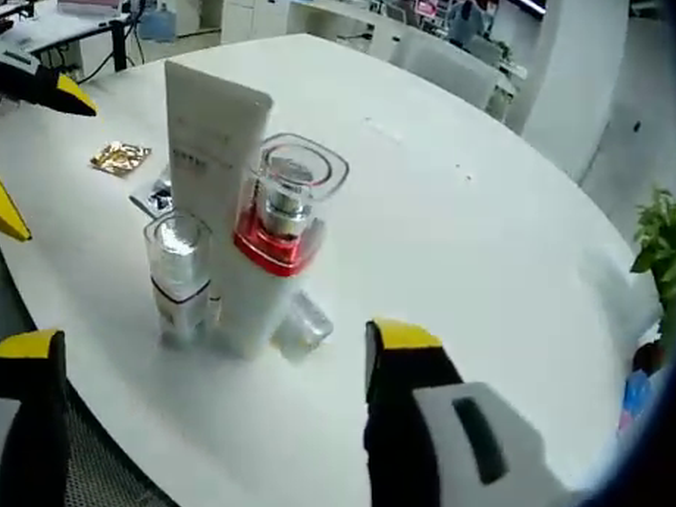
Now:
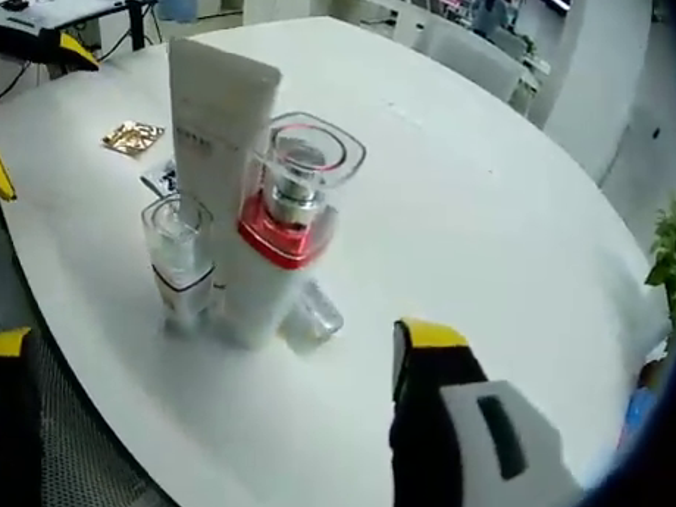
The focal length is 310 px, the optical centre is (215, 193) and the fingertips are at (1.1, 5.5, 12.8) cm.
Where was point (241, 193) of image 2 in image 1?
[237, 208]
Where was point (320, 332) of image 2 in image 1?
[310, 339]
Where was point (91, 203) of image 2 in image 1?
[82, 223]
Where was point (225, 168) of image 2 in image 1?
[220, 185]
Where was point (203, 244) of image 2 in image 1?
[202, 257]
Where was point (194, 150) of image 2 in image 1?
[189, 170]
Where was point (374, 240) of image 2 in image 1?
[359, 251]
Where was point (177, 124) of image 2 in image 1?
[173, 145]
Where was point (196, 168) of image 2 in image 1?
[191, 186]
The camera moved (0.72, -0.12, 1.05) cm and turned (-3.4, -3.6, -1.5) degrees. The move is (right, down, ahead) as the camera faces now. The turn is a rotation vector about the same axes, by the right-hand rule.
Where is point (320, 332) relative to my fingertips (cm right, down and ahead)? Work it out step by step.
Same point in image 1: (310, 339)
Lens distortion: too large to triangulate
Estimated depth ≈ 19.1 cm
Right of the camera ≈ 7.3 cm
Down from the camera ≈ 9.7 cm
From the fingertips = (right, down, depth) − fingertips = (7.3, 9.7, 19.1) − (1.1, 5.5, 12.8) = (6.2, 4.2, 6.3) cm
Would the fingertips close on that exact spot? no
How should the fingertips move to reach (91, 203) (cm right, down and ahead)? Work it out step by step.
Same point in image 1: (82, 223)
Lens distortion: too large to triangulate
Estimated depth ≈ 30.3 cm
Right of the camera ≈ -12.8 cm
Down from the camera ≈ 1.1 cm
From the fingertips = (right, down, depth) − fingertips = (-12.8, 1.1, 30.3) − (1.1, 5.5, 12.8) = (-13.9, -4.4, 17.5) cm
Would the fingertips close on that exact spot? no
